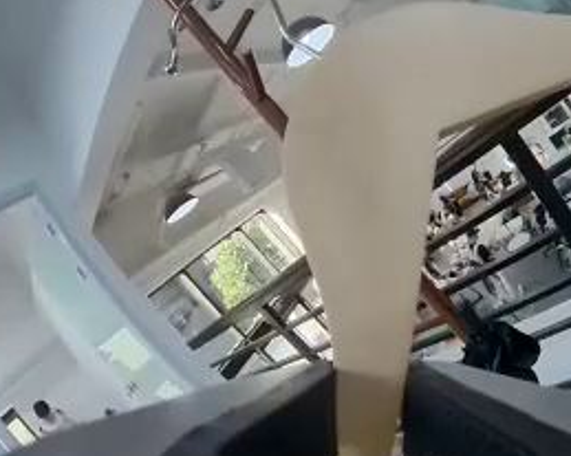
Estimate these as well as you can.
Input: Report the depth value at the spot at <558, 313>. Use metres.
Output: approx. 1.00 metres
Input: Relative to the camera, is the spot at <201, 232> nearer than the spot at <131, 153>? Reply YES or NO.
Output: NO
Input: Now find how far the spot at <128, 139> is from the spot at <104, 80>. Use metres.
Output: approx. 3.15 metres
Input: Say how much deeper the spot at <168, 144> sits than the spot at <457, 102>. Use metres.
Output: approx. 5.17 metres
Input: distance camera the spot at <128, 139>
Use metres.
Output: approx. 4.36 metres
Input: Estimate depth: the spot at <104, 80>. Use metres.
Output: approx. 1.50 metres
